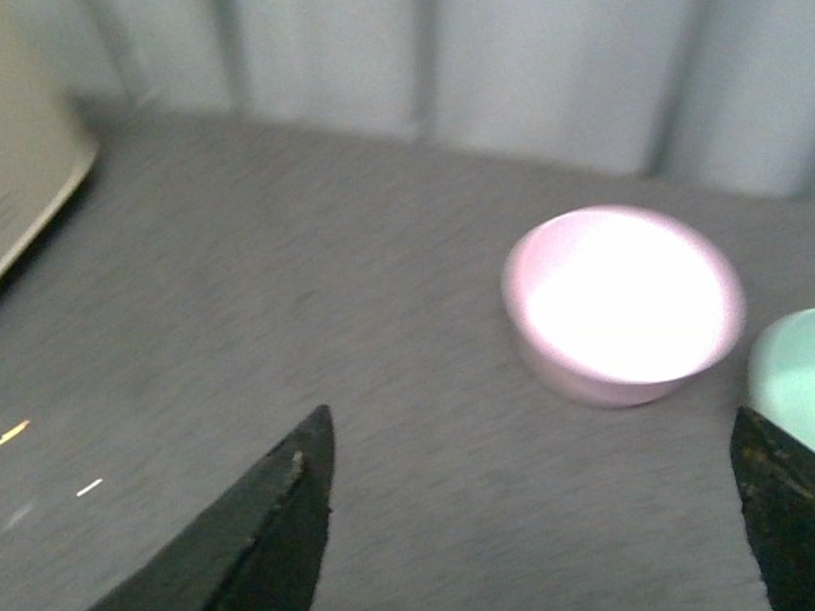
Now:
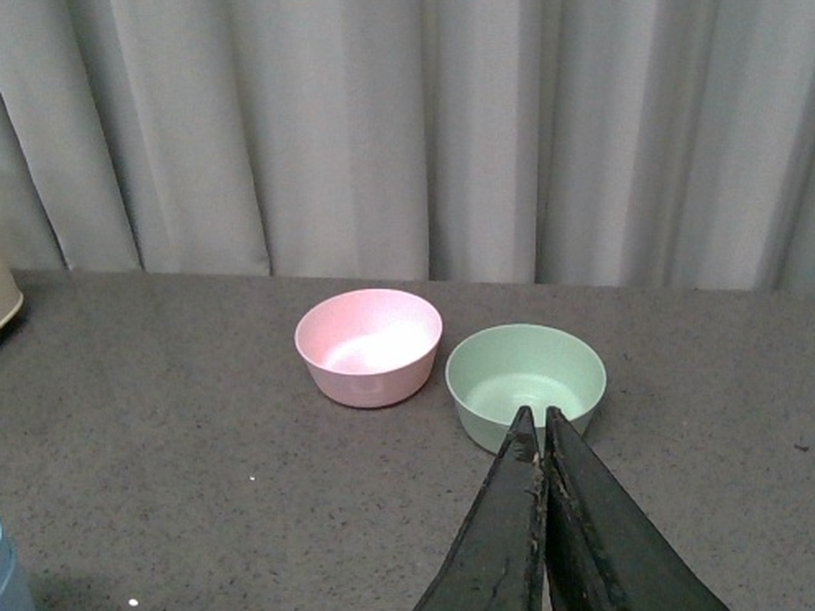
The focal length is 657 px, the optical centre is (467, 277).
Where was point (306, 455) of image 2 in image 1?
[531, 485]
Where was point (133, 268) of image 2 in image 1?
[234, 107]
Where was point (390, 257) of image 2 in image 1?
[605, 137]
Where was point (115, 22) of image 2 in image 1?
out of view
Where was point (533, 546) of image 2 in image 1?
on the gripper
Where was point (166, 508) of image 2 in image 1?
[339, 560]
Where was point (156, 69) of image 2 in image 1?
out of view
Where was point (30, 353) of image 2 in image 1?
[109, 242]
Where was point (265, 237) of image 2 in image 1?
[423, 85]
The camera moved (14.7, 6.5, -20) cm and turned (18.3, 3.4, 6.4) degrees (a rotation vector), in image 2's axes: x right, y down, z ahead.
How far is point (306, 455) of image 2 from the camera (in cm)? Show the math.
Same point in image 1: (531, 485)
Lens distortion: small
Without the rotation = (531, 485) rotated by (-18.3, -3.4, -6.4) degrees = (539, 741)
Parallax in y = 741 - 455 = 286 px
Pixels from centre = 741 - 277 = 464 px
Depth = (focal length * move down - pixels from centre * move ahead) / parallax = (657 * 6.5 - 464 * (-20)) / 286 = (4270.5 - (-9280)) / 286 = 13550.5 / 286 = 47.4 cm
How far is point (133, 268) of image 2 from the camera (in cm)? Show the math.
Same point in image 1: (234, 107)
Lens distortion: small
Without the rotation = (234, 107) rotated by (-18.3, -3.4, -6.4) degrees = (189, 348)
Parallax in y = 348 - 268 = 80 px
Pixels from centre = 348 - 277 = 71 px
Depth = (focal length * move down - pixels from centre * move ahead) / parallax = (657 * 6.5 - 71 * (-20)) / 80 = (4270.5 - (-1420)) / 80 = 5690.5 / 80 = 71.1 cm
